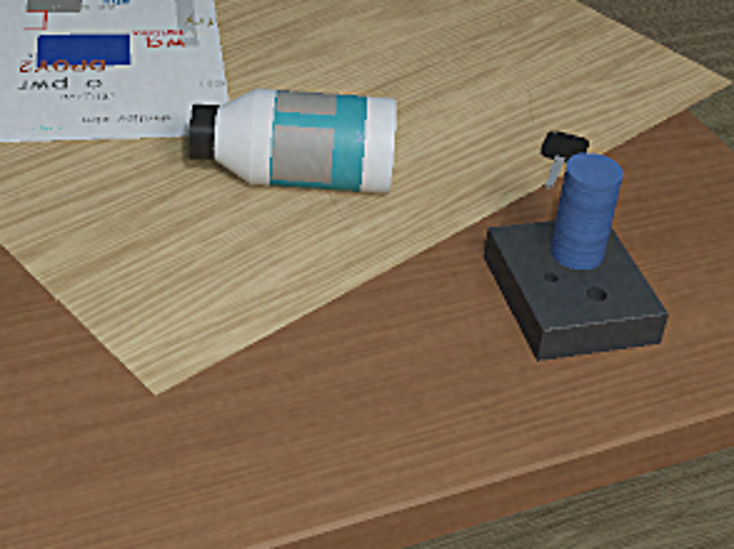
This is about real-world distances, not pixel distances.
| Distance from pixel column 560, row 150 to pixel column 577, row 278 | 5.2 in |
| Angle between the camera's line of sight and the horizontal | 40° |
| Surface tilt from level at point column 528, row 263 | 0° |
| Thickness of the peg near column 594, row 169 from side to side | 1.1 in |
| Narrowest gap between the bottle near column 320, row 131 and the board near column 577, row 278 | 2.3 in |
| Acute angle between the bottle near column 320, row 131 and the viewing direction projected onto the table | 87° |
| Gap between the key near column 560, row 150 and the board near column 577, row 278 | 1.9 in |
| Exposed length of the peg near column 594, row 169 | 2.0 in |
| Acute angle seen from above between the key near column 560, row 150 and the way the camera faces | 17° |
